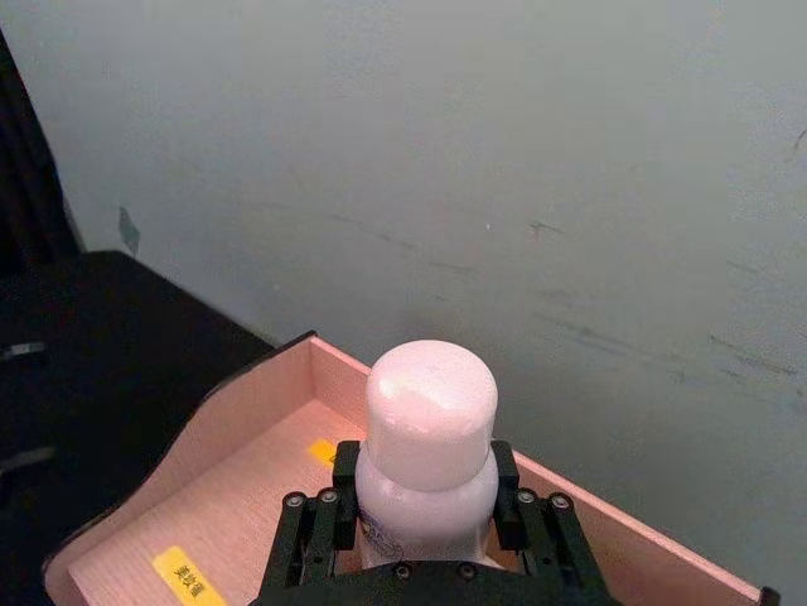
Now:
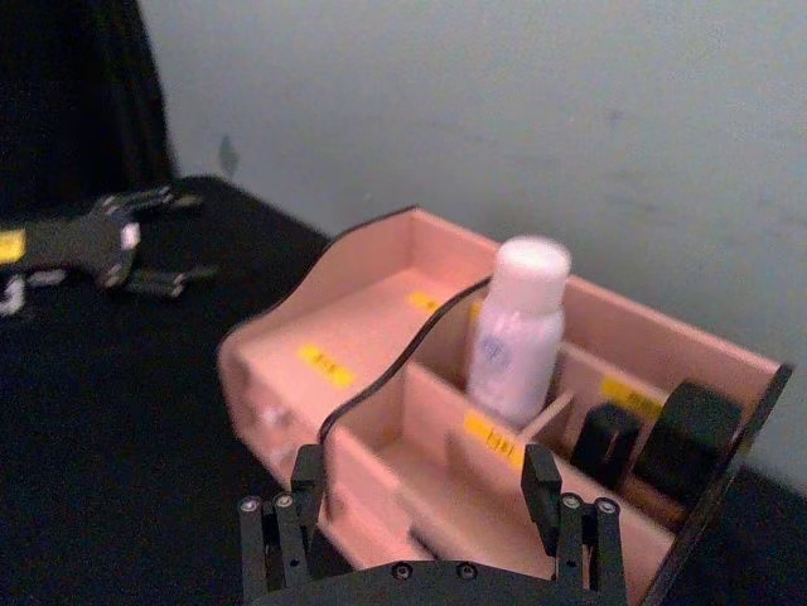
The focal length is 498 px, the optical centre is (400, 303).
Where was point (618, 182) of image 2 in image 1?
[548, 300]
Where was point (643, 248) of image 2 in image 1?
[583, 373]
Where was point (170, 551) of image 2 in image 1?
out of view
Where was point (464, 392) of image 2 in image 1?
hidden
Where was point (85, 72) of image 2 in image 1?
out of view
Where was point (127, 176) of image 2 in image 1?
[16, 251]
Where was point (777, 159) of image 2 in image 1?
[729, 293]
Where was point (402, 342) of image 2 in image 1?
hidden
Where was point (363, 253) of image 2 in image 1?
[248, 401]
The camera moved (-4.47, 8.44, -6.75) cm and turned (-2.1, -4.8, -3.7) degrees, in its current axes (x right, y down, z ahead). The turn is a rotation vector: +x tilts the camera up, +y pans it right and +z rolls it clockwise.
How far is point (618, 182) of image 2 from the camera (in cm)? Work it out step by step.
Match in image 1: (548, 300)
Lens distortion: small
Corrected for the turn = (548, 300) rotated by (2.1, 4.8, 3.7) degrees = (595, 293)
Shift in y = 293 - 182 = 111 px
Pixels from centre = 293 - 303 = -10 px
Depth = (focal length * move down - pixels from centre * move ahead) / shift = (498 * 8.44 - (-10) * (-6.75)) / 111 = (4203.12 - 67.5) / 111 = 4135.62 / 111 = 37.3 cm
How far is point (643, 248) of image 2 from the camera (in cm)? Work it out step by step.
Match in image 1: (583, 373)
Lens distortion: small
Corrected for the turn = (583, 373) rotated by (2.1, 4.8, 3.7) degrees = (626, 370)
Shift in y = 370 - 248 = 122 px
Pixels from centre = 370 - 303 = 67 px
Depth = (focal length * move down - pixels from centre * move ahead) / shift = (498 * 8.44 - 67 * (-6.75)) / 122 = (4203.12 - (-452.25)) / 122 = 4655.37 / 122 = 38.2 cm
